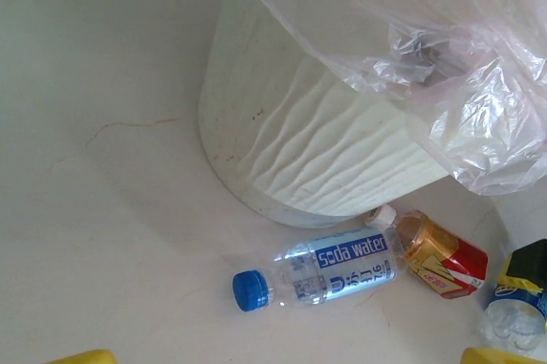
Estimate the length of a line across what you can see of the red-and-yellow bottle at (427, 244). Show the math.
True size ≈ 5.4 cm
Edges: (412, 270), (439, 226)
Size in the image = √((439 − 412)² + (270 − 226)²) = 52 px
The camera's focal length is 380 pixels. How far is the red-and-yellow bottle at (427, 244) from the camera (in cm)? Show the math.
Distance from the camera = focal length × true size ÷ size in the image = 380 × 5.4 ÷ 52 = 39.5 cm
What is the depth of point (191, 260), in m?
0.324
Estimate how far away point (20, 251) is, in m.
0.275
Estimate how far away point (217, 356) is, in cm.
30.8
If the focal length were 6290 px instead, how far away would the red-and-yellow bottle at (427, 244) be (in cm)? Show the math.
Distance from the camera = focal length × true size ÷ size in the image = 6290 × 5.4 ÷ 52 = 653.2 cm
